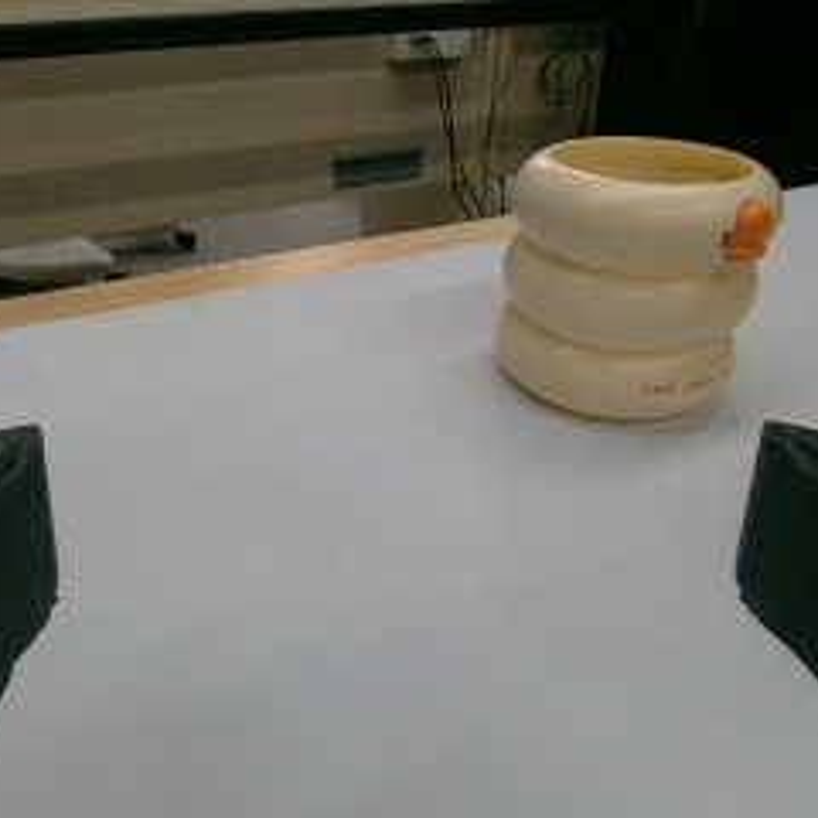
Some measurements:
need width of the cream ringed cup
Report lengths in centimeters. The estimated width of the cream ringed cup is 9 cm.
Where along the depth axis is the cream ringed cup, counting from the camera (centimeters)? The camera sees the cream ringed cup at a depth of 28 cm.
